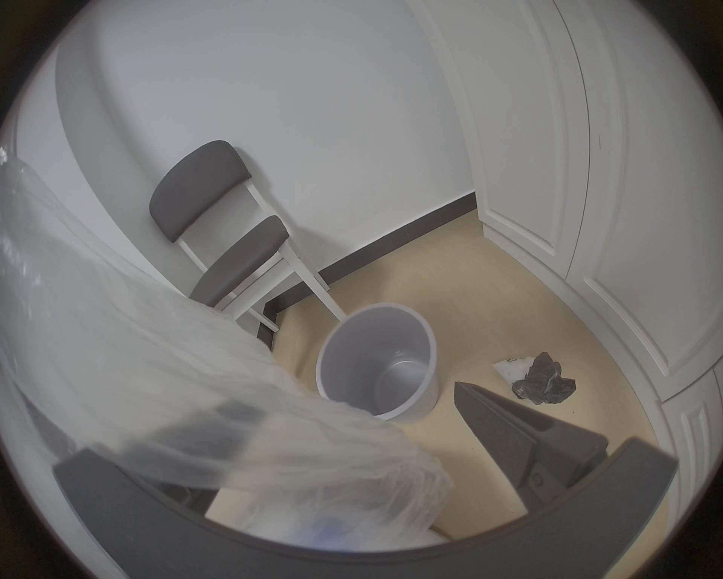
[request] Which is more close to camera, point (287, 354) or point (447, 327)?
[reply] point (447, 327)
[request] Depth to point (258, 141), please. (Unit: centimeters) Just the number.
[reply] 52.7
[request] Can you tell how much farther the camera is from point (424, 259) than from point (446, 323) (centimeters)? Just the number.
[reply] 22.7
[request] What is the distance between point (424, 259) and point (447, 224), measured point to point (centimeters)? Just the number.
[reply] 26.2
[request] Now determine: point (447, 224) or point (321, 190), which is farther from the camera?
[reply] point (447, 224)
